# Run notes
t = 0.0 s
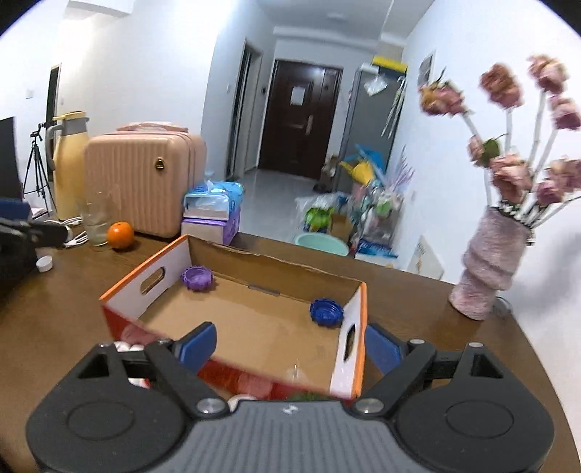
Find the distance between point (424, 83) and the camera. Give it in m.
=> ~1.62 meters.
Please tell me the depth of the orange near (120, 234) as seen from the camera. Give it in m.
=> ~0.49 meters.
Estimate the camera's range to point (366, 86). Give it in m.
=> ~2.39 meters.
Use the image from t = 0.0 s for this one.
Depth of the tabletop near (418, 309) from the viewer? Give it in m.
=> ~0.51 meters.
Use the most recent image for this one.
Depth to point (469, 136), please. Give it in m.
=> ~0.98 meters.
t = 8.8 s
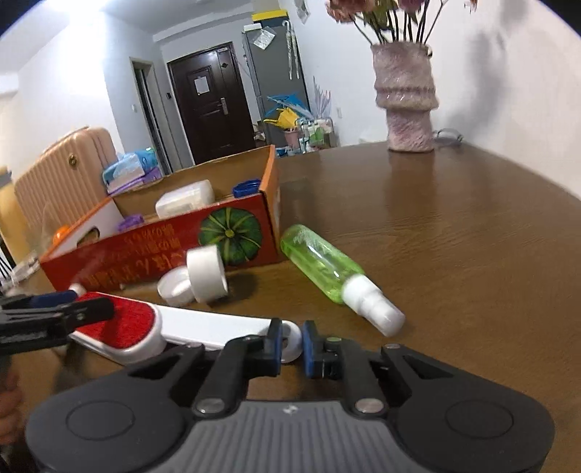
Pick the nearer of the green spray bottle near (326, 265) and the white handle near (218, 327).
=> The white handle.
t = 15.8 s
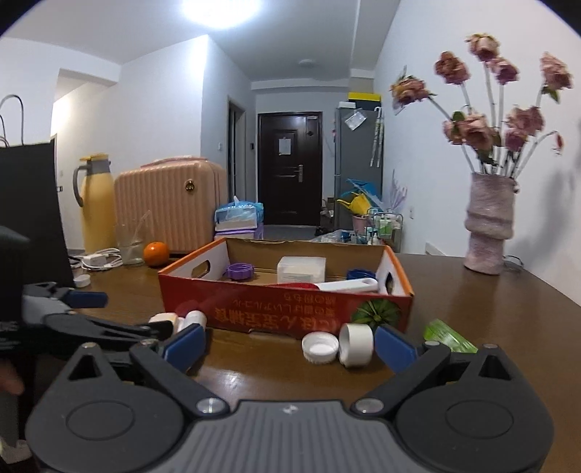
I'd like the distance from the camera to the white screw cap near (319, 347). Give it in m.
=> ~0.29 meters.
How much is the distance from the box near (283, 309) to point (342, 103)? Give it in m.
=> ~3.13 meters.
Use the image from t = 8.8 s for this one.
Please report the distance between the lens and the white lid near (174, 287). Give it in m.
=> ~0.23 meters.
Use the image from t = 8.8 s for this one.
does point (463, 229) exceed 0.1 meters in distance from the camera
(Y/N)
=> Y.
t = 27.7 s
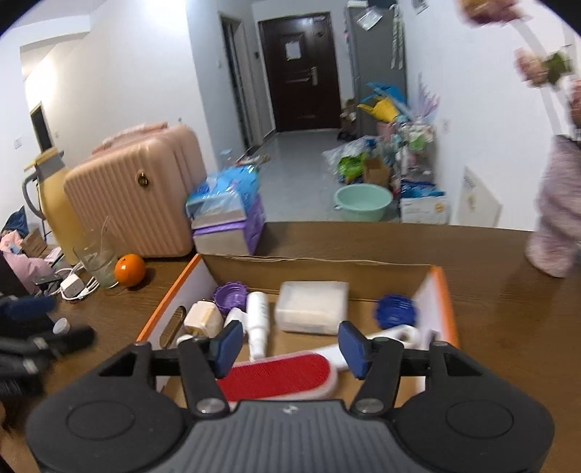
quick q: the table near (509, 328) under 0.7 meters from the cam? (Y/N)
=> Y.
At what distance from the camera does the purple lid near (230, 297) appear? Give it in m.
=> ~0.37 meters.
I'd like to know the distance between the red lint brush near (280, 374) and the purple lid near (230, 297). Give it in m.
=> ~0.15 meters.
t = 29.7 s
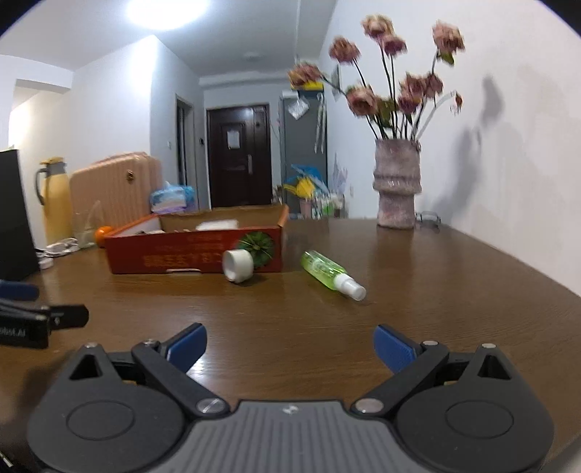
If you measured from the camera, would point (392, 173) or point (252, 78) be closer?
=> Point (392, 173).
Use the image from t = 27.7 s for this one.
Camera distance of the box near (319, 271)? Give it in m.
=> ~0.34 meters.
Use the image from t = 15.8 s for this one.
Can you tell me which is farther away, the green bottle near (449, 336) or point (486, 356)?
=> The green bottle near (449, 336).
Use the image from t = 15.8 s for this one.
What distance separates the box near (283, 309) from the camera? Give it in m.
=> ~0.32 meters.
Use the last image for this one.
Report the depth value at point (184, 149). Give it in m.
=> ~3.70 meters.
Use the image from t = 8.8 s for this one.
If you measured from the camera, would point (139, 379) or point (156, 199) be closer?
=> Point (139, 379).
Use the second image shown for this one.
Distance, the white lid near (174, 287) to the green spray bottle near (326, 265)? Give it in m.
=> ~0.14 meters.
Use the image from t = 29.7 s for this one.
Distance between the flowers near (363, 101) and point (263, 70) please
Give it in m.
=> ~4.53 meters.
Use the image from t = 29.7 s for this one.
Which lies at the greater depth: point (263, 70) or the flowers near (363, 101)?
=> Point (263, 70).
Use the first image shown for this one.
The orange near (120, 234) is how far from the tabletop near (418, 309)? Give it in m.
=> ~0.64 meters.
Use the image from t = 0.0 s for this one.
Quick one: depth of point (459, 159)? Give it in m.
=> ~1.09 meters.
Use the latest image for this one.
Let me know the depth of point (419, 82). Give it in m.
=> ~0.46 meters.
